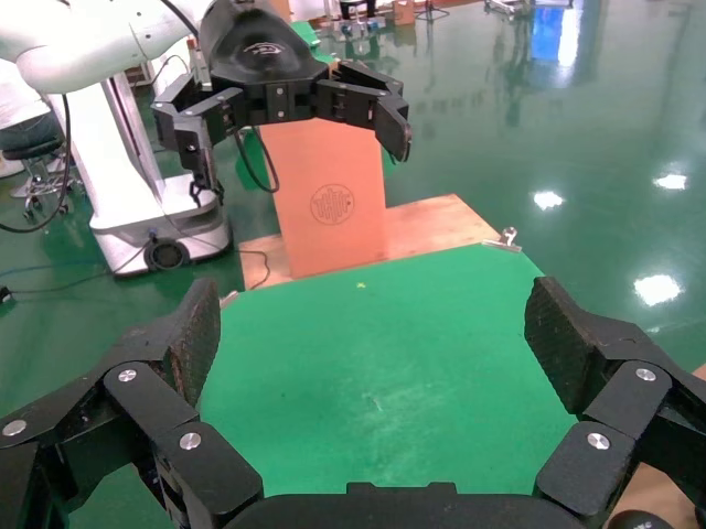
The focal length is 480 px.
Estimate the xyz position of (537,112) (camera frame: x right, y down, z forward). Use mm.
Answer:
(560, -460, 1468)

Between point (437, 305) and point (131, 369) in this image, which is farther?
point (437, 305)

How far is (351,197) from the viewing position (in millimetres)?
854

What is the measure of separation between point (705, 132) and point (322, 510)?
154.6cm

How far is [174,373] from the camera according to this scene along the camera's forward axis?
0.11m

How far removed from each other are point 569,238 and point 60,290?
1030 millimetres

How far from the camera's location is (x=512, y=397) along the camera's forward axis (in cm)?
63.1

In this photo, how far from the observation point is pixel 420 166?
125.4 cm

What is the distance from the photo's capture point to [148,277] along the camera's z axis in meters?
0.99

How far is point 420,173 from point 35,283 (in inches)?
35.83

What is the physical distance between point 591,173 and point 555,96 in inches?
20.89

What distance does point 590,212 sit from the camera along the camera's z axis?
1.02 m

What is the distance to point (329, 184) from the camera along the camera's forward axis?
830 mm

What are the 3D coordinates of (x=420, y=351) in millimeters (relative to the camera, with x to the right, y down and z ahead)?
(100, 128, 711)

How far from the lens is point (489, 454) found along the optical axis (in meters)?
0.56

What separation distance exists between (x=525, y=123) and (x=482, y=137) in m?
0.15

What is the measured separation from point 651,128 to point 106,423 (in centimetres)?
153.5

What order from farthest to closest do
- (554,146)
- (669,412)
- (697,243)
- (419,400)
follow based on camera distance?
(554,146) → (697,243) → (419,400) → (669,412)

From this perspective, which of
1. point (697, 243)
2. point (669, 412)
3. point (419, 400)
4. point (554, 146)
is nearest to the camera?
point (669, 412)

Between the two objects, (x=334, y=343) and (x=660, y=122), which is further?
(x=660, y=122)

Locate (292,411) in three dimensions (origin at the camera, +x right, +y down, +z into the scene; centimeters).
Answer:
(-7.9, 19.2, 62.4)

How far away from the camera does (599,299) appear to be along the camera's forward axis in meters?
0.80

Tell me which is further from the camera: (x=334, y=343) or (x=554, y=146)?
(x=554, y=146)
